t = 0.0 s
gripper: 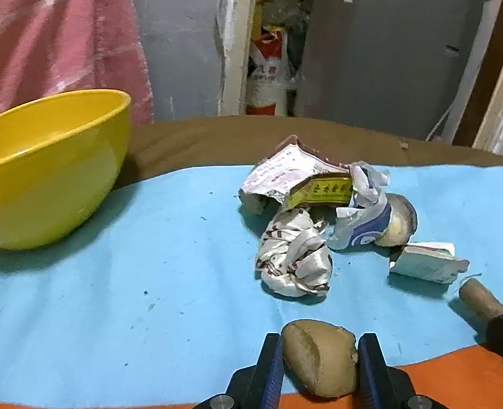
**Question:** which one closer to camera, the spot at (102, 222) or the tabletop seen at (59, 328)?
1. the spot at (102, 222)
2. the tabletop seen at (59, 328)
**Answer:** 2

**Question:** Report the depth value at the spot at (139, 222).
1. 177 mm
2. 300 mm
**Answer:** 1

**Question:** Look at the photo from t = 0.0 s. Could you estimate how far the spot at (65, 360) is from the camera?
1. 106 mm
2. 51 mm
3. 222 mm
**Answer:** 1

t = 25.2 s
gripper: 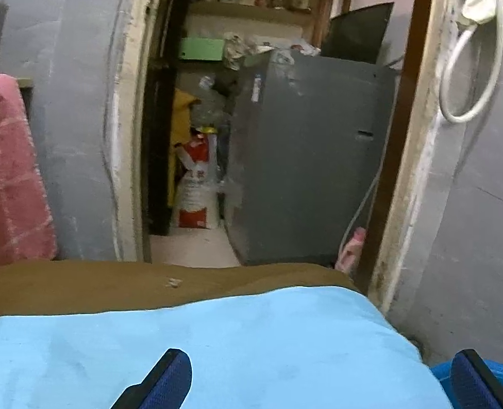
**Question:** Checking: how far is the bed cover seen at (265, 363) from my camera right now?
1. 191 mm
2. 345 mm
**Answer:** 1

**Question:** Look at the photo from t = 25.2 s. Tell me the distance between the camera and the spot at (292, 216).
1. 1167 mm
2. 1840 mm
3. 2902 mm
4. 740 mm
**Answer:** 1

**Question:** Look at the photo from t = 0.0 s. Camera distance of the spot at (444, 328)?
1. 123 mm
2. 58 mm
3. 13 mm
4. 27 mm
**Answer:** 1

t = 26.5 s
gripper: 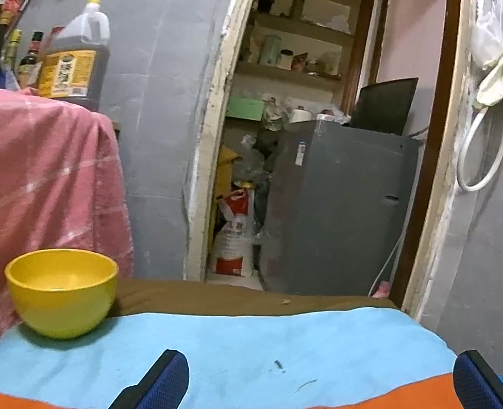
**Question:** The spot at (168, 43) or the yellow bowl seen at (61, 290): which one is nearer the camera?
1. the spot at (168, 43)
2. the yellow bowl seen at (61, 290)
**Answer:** 2

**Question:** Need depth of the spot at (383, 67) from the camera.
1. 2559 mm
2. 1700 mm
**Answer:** 2

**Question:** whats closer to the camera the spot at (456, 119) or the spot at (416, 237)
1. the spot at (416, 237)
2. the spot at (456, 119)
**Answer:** 2

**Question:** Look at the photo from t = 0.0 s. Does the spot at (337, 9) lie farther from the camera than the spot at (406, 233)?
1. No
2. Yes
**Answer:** 2

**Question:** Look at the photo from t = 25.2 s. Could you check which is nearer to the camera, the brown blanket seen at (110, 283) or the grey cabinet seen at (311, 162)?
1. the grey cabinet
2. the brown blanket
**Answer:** 2

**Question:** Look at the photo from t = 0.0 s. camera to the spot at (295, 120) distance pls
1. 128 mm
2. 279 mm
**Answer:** 2

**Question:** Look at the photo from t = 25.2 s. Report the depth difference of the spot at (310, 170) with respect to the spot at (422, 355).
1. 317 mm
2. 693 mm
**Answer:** 1

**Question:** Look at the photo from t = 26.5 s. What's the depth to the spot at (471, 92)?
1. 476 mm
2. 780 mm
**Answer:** 2

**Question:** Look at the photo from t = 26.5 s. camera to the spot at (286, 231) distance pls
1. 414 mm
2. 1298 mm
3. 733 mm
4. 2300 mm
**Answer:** 2

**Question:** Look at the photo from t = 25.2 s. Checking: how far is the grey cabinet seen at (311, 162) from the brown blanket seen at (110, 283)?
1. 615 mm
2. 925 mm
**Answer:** 2

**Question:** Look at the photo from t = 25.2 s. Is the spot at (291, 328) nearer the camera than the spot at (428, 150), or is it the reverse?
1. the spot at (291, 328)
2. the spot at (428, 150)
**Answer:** 1

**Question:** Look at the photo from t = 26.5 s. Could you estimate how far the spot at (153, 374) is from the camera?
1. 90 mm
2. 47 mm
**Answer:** 1

